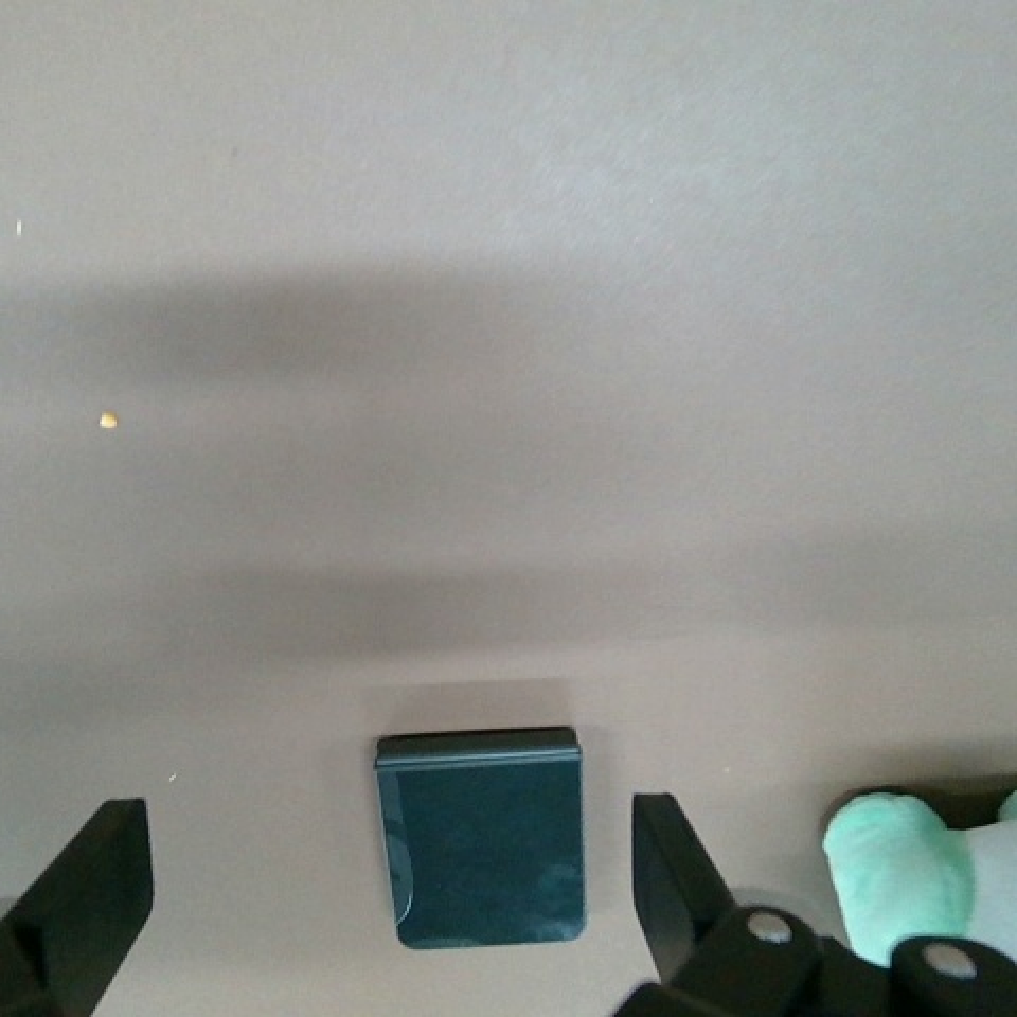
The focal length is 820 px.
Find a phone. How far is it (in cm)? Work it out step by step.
Pixel: (486, 837)
Endpoints: (386, 844), (580, 832)
Span in pixels = √((580 - 386)² + (844 - 832)²) = 194 px
Physical span ≈ 6.9 cm
Depth = focal length × physical span / span in pixels = 820 × 6.9 / 194 = 29.2 cm
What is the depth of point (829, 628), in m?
0.275
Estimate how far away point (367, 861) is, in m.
0.310
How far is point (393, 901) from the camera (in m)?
0.315
